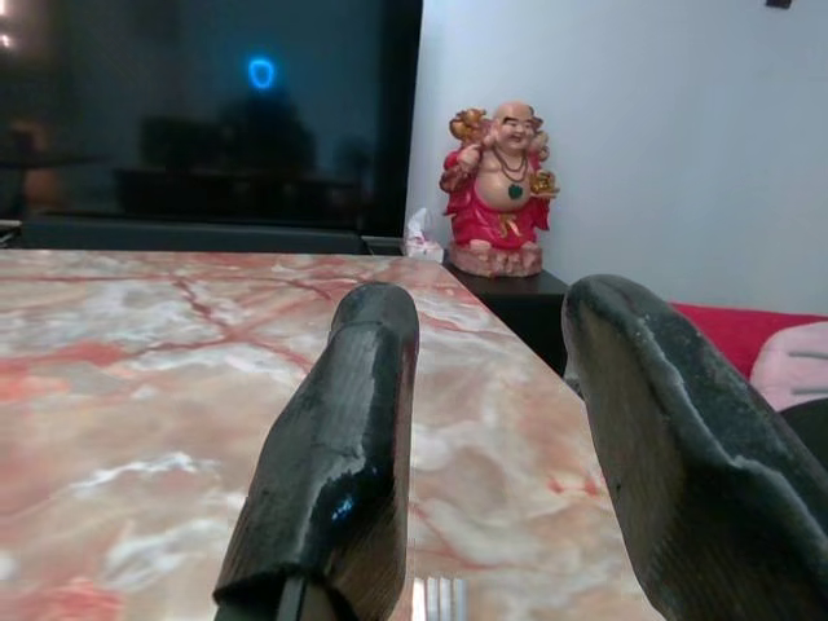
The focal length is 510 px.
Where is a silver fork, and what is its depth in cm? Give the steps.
Pixel: (437, 598)
Edge pixels: (413, 599), (465, 599)
Size in the image = 465 − 413 = 52 px
Actual size ≈ 2.5 cm
Distance from the camera = focal length × actual size ÷ size in the image = 510 × 2.5 ÷ 52 = 24.5 cm
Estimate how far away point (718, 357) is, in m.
0.069
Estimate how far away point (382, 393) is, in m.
0.064
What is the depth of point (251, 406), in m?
0.391
